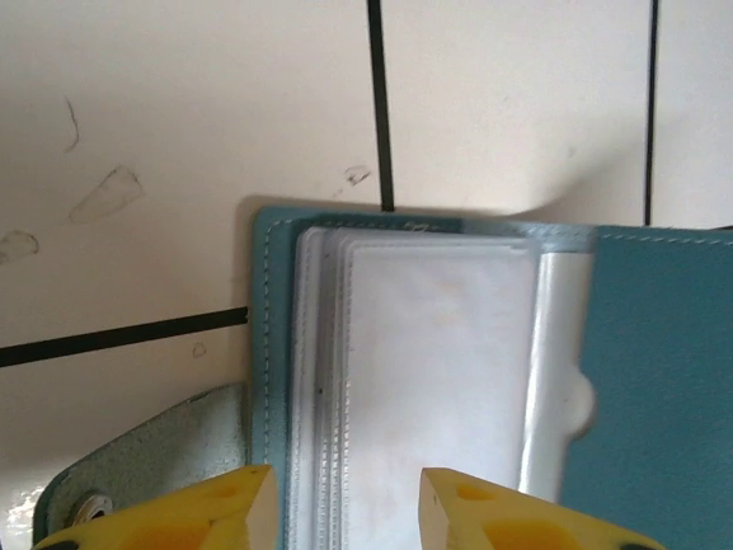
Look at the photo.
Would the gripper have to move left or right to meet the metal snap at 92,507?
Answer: left
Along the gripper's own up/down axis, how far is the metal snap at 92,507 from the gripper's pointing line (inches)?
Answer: 0.3 inches down
